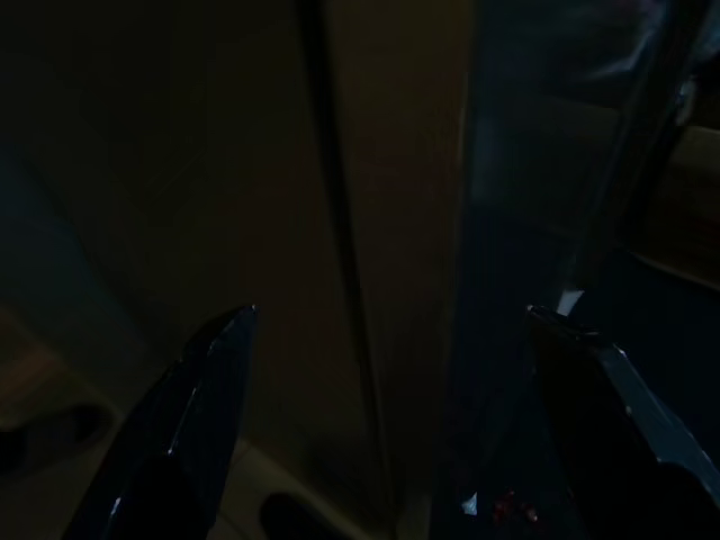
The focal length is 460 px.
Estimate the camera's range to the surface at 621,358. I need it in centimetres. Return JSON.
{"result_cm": 7.8}
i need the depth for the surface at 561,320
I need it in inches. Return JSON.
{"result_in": 3.8}
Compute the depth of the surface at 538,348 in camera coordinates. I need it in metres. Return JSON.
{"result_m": 0.099}
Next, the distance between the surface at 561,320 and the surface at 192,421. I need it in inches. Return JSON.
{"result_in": 2.9}
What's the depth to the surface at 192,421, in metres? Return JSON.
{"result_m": 0.071}
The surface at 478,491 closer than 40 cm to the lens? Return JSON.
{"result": false}
